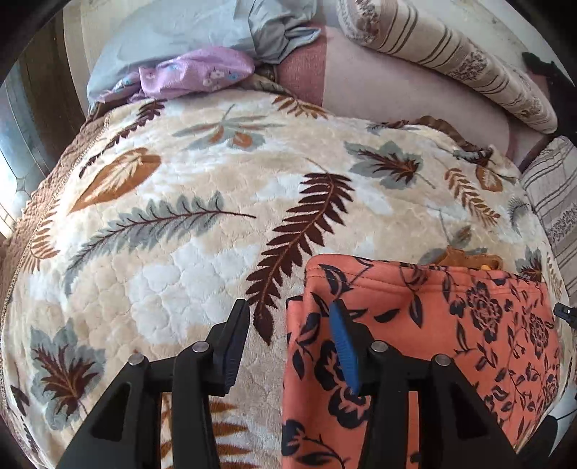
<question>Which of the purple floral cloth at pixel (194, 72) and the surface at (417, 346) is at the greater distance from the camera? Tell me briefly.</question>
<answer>The purple floral cloth at pixel (194, 72) is the farther one.</answer>
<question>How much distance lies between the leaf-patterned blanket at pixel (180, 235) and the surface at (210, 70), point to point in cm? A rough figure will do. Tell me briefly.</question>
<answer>Looks like 31 cm.</answer>
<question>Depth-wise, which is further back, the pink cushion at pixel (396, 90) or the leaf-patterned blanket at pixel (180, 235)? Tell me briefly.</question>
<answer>Probably the pink cushion.</answer>
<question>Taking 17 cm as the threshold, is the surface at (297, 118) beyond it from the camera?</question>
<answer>Yep.</answer>
